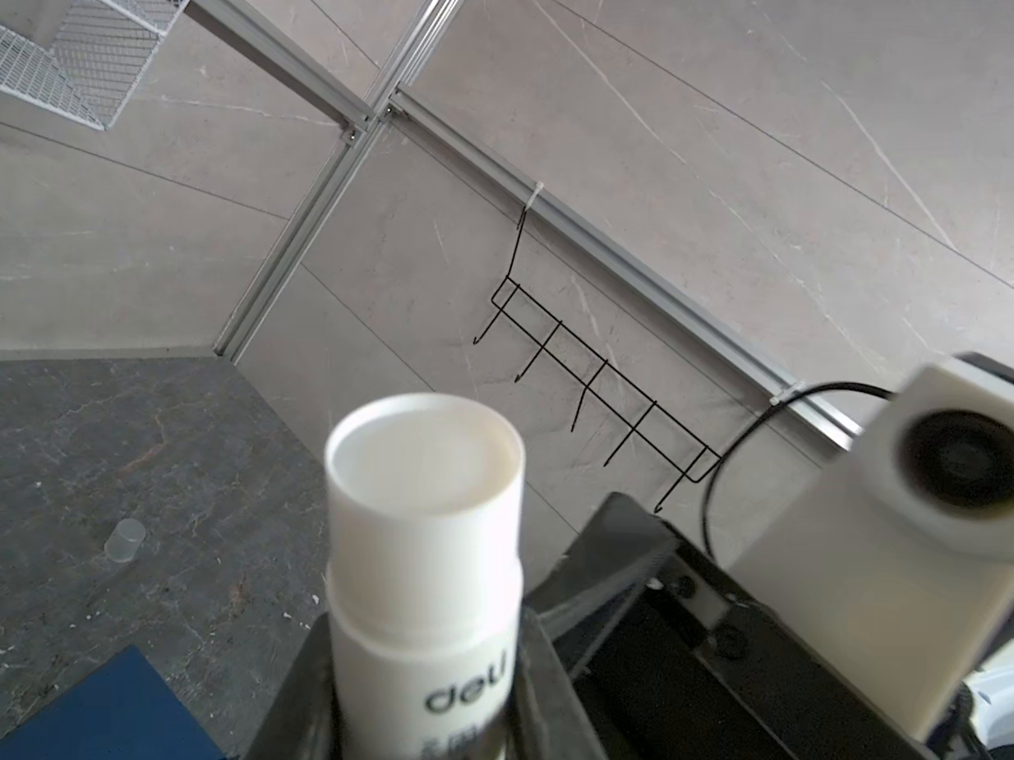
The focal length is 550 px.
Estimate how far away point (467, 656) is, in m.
0.061
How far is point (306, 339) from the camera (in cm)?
90.3
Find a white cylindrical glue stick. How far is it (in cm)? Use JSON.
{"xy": [425, 517], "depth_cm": 5.5}
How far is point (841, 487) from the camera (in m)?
0.141
